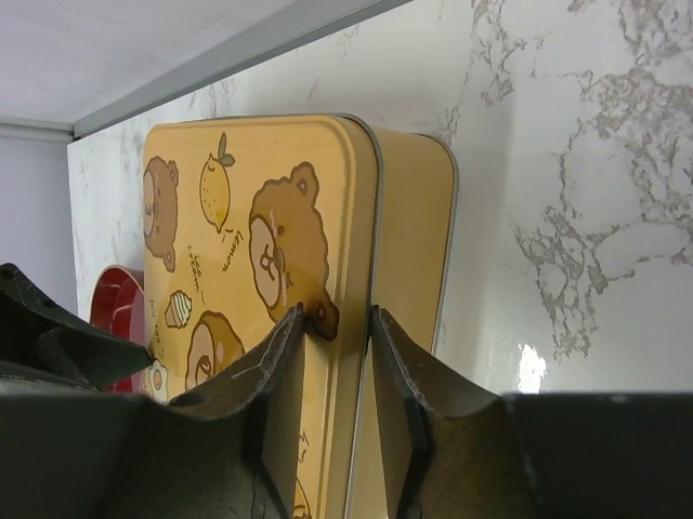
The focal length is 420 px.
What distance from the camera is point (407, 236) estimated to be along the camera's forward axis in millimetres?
155

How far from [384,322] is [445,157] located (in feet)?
0.247

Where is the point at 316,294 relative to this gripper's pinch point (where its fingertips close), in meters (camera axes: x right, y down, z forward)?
(-0.008, -0.009, -0.003)

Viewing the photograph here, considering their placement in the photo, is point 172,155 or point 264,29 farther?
point 264,29

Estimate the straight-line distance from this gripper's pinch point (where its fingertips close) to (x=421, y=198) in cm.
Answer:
5.4

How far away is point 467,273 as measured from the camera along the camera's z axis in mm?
171

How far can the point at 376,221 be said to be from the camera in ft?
0.452

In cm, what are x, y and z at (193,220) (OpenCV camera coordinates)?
(-7.5, -2.0, 21.0)

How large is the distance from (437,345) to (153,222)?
0.178 metres

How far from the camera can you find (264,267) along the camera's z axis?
16.8 centimetres

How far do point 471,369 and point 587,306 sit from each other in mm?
53

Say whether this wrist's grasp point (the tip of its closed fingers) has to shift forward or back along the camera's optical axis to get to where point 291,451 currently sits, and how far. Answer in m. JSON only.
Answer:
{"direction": "back", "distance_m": 0.045}

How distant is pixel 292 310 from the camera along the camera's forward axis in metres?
0.141

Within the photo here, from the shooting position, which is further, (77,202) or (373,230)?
(77,202)

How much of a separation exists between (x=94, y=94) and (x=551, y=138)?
0.522 metres

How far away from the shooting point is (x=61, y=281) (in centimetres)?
71.8

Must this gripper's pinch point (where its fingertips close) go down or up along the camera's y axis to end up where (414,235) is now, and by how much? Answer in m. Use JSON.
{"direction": "up", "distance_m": 0.030}

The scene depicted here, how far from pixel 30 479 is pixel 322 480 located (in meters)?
0.138

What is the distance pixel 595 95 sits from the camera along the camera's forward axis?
134 mm

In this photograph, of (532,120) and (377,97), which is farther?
(377,97)

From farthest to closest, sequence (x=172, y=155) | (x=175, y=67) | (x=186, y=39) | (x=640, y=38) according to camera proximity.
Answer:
(x=175, y=67)
(x=186, y=39)
(x=172, y=155)
(x=640, y=38)

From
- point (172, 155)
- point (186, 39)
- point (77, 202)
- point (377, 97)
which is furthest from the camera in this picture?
point (77, 202)

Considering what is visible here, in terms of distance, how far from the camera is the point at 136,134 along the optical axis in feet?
1.394

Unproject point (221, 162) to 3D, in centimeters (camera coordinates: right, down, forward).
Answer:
(-5.4, -4.3, 18.6)

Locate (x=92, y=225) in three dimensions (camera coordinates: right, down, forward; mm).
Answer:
(-346, -48, 576)

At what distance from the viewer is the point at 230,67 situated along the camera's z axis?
301mm
